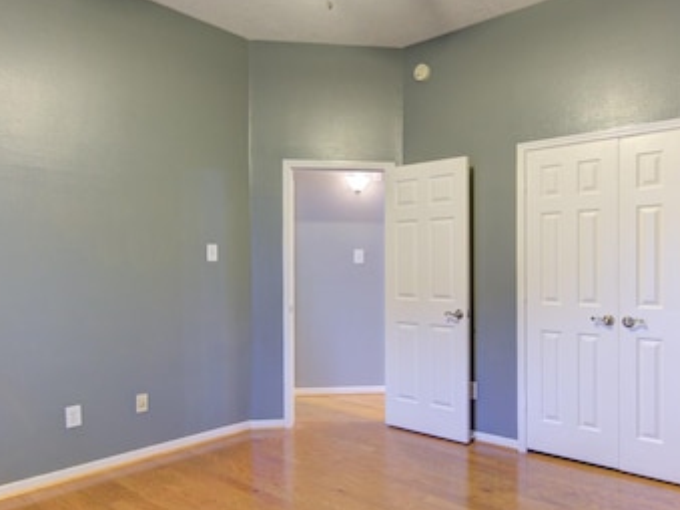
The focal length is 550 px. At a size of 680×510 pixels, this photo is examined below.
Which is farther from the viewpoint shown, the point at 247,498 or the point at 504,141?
the point at 504,141

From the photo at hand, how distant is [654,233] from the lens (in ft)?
9.62

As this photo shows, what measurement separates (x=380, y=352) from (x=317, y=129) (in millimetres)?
2498

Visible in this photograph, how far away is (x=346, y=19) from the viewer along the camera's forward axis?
3888mm

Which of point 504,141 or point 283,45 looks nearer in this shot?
point 504,141

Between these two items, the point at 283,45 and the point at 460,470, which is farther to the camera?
the point at 283,45

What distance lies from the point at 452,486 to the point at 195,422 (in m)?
1.90

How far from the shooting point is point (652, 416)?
2900 mm

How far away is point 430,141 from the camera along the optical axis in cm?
413

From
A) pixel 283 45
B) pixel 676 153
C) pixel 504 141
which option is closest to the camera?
pixel 676 153

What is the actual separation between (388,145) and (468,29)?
1.01 meters

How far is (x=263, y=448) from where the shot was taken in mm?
3771

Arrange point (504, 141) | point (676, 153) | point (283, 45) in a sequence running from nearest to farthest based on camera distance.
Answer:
point (676, 153) < point (504, 141) < point (283, 45)

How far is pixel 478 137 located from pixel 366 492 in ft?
8.05

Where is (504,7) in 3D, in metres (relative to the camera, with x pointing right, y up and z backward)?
(1.10, 1.62, -3.61)

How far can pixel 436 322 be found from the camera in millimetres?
3944

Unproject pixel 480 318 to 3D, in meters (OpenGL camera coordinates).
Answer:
(1.01, -0.45, -3.79)

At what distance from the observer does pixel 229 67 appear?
4261mm

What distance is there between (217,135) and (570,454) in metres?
3.26

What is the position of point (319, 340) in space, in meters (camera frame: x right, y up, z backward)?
(-0.17, -0.89, -5.73)

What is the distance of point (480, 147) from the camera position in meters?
3.83

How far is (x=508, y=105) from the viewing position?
368 centimetres

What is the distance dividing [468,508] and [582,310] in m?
1.40
